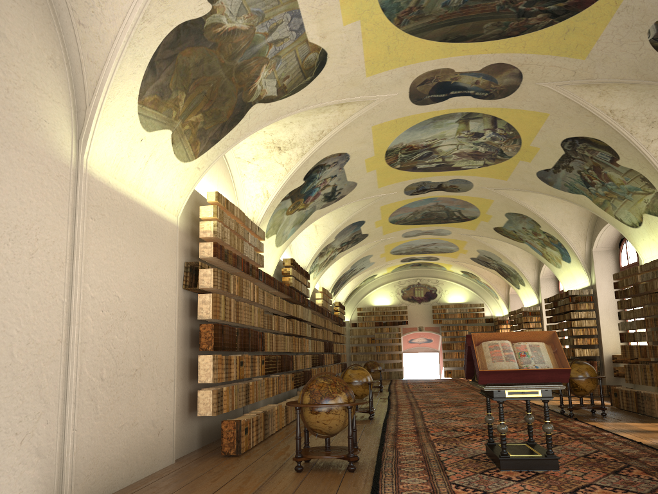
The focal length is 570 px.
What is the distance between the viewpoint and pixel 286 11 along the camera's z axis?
27.9 ft

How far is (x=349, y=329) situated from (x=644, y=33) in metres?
31.1

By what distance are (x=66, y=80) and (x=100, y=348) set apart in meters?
3.34

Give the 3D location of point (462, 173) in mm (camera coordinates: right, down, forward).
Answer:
(4415, -2779, 18773)

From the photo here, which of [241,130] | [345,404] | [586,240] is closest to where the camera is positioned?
[345,404]

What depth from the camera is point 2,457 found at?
18.1 feet

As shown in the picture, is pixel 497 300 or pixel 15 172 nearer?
pixel 15 172

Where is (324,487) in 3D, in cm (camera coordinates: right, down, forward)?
(-5, 298, 741)

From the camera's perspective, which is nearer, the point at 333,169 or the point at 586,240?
the point at 333,169

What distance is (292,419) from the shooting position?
14.8m

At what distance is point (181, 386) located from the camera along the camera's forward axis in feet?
33.4

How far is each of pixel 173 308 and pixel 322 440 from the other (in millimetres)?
4207

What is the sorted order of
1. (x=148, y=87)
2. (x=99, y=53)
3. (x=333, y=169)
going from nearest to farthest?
(x=99, y=53), (x=148, y=87), (x=333, y=169)

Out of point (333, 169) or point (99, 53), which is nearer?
point (99, 53)

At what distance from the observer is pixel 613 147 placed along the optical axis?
13824 millimetres

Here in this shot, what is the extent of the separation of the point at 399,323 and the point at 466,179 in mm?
20115

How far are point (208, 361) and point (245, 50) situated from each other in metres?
5.29

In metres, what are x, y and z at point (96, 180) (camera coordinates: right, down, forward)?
(-3.01, -1.01, 7.35)

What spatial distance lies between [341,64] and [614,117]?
258 inches

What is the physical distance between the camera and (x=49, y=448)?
20.6 feet

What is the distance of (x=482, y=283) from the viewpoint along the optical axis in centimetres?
3817

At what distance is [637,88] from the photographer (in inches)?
462

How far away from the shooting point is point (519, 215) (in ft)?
71.5
